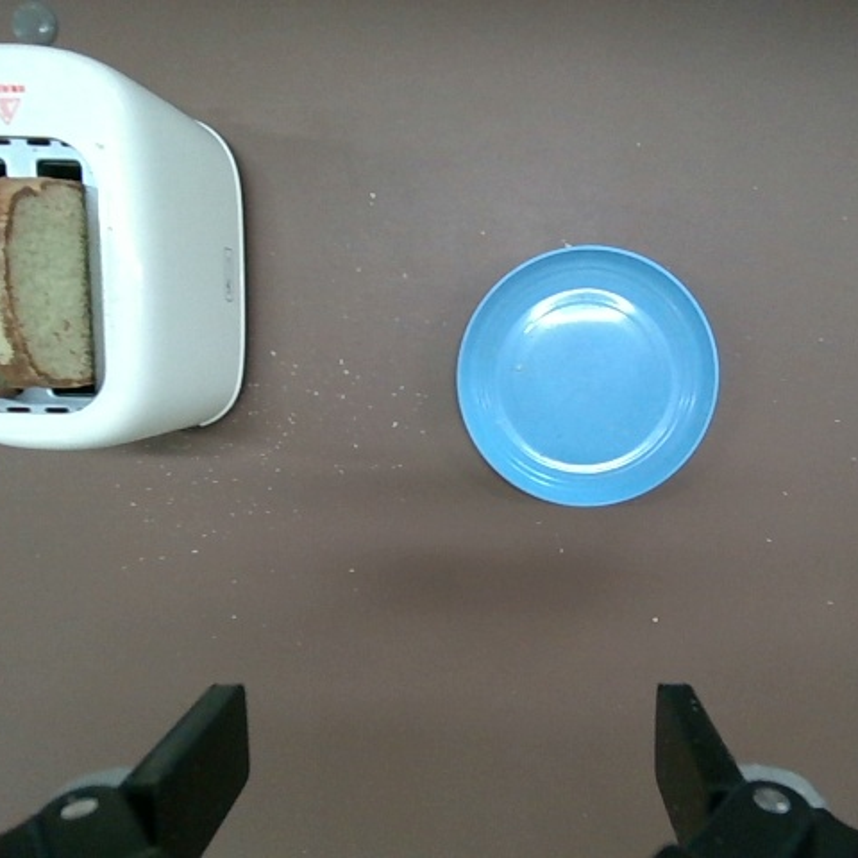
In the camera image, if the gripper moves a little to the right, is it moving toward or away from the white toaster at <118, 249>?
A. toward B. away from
B.
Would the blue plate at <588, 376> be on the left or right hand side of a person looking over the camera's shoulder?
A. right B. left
A.
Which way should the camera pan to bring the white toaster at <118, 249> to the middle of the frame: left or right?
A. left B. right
A.
